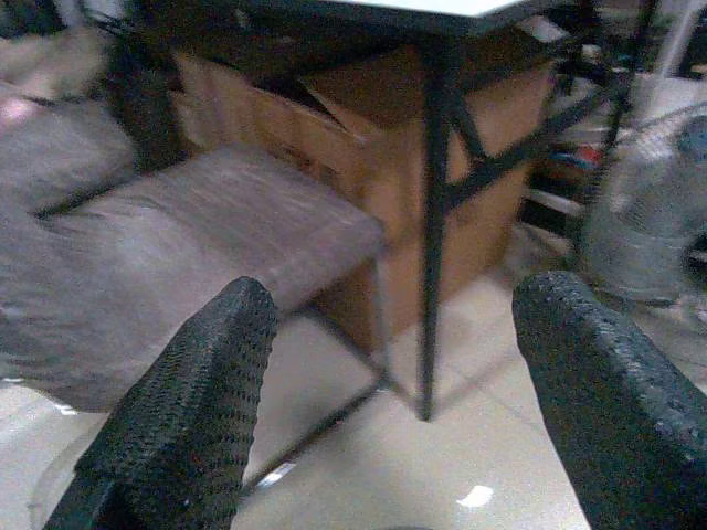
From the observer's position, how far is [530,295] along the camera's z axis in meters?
0.098

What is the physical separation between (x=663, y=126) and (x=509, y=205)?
32.5 centimetres

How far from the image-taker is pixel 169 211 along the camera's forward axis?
0.701 metres

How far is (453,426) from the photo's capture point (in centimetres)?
86.3

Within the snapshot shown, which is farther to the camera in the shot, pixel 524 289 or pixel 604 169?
pixel 604 169

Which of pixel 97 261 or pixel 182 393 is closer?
pixel 182 393

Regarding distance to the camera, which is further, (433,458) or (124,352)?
(433,458)

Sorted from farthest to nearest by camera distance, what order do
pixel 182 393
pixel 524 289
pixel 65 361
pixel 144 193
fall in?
pixel 144 193, pixel 65 361, pixel 524 289, pixel 182 393

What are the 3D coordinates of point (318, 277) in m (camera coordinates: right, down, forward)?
(-0.054, 0.018, 0.592)

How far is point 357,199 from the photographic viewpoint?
70.8cm

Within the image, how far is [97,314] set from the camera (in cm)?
47.4

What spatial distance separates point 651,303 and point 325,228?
0.653 meters

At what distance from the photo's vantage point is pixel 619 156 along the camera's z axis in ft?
2.710

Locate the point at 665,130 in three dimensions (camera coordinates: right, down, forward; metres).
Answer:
(0.515, -0.225, 0.750)

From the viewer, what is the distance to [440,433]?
2.808 ft

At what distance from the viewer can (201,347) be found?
7.0 cm

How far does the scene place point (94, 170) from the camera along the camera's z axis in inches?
33.93

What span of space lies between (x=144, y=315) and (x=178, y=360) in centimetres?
51.3

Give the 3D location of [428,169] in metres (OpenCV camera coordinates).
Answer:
(0.079, -0.110, 0.519)

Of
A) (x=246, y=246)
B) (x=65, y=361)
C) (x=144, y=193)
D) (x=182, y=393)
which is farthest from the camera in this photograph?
(x=144, y=193)

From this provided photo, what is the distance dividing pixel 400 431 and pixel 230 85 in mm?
790

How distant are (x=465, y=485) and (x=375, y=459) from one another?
6.53 inches

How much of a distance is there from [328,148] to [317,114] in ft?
0.190
